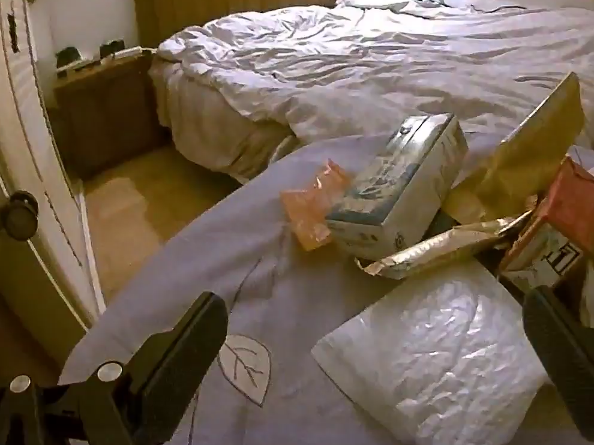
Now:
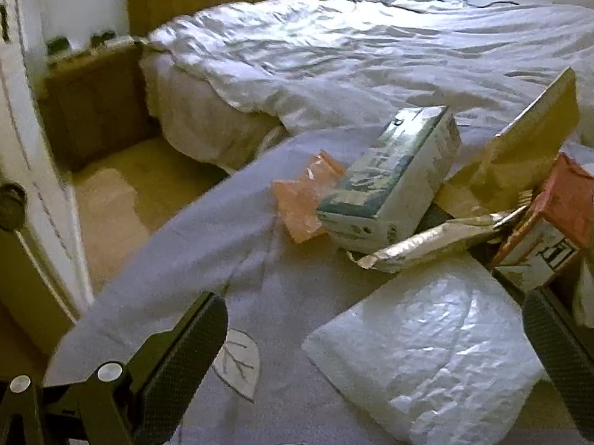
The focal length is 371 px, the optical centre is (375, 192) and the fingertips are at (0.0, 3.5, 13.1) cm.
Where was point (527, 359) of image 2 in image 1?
[530, 362]
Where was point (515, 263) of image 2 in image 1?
[520, 268]
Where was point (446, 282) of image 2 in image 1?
[452, 287]
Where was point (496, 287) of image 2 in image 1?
[502, 292]
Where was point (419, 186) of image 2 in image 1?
[426, 194]
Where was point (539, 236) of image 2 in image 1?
[543, 241]
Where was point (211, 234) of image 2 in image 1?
[222, 243]
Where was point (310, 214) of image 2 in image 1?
[319, 223]
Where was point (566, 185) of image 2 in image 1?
[570, 189]
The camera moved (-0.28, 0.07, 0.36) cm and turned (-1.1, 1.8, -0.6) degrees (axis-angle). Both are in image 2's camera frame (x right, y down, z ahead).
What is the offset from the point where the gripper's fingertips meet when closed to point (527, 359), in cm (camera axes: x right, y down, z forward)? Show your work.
In image 1: (530, 362)
Lens distortion: too large to triangulate
Depth by eye ≈ 15.1 cm
Right of the camera ≈ 7.1 cm
Down from the camera ≈ 7.9 cm
Offset = (right, down, depth) − fingertips = (7.1, 7.9, 15.1) − (0.0, 3.5, 13.1) = (7.1, 4.4, 2.0) cm
Between the fingers? no
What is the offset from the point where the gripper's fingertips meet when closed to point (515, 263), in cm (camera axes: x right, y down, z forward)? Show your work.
In image 1: (520, 268)
Lens distortion: too large to triangulate
Depth by eye ≈ 18.9 cm
Right of the camera ≈ 7.6 cm
Down from the camera ≈ 3.9 cm
Offset = (right, down, depth) − fingertips = (7.6, 3.9, 18.9) − (0.0, 3.5, 13.1) = (7.6, 0.4, 5.8) cm
Between the fingers? no
